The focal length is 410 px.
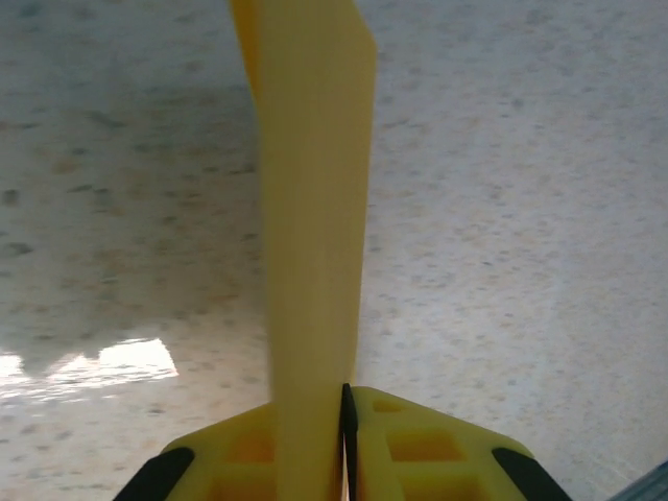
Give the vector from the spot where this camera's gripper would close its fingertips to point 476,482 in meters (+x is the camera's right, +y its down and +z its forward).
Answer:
(0.018, -0.003, -0.037)

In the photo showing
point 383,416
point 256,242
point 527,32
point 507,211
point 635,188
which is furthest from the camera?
point 635,188

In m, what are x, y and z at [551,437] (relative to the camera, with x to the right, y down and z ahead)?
(0.144, 0.122, 0.270)

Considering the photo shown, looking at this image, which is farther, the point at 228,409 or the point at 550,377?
the point at 550,377

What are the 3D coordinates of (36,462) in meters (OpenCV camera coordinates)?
(-0.079, 0.055, 0.106)

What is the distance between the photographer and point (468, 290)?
18.2 cm

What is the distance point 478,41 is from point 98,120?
12.9 cm

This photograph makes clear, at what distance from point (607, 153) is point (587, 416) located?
19.2 cm

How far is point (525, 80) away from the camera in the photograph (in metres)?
0.166

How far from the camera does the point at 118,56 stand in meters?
0.093

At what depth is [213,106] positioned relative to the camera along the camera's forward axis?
10.6 cm

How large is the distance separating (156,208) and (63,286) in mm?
29

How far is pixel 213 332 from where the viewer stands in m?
0.123

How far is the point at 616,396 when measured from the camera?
1.023 ft

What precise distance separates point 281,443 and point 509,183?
0.151 m

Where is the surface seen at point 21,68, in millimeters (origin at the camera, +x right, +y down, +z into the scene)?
(-66, -39, 85)

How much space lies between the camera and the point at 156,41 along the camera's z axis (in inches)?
3.77

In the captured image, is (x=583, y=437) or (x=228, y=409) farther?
(x=583, y=437)

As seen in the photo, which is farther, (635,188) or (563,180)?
(635,188)

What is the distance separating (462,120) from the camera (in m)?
0.154

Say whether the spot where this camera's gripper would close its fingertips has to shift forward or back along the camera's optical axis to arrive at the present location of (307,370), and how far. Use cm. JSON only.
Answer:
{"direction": "forward", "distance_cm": 2.7}

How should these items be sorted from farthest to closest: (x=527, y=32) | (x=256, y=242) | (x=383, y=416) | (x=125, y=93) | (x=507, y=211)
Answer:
(x=507, y=211) > (x=527, y=32) > (x=256, y=242) > (x=125, y=93) > (x=383, y=416)

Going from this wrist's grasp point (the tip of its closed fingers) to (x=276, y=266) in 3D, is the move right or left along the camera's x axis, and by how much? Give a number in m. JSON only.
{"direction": "left", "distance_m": 0.019}

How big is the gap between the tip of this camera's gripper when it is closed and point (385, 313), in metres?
0.069

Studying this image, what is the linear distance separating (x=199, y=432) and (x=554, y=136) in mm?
190

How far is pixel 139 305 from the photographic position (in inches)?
4.31

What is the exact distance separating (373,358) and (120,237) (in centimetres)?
10.2
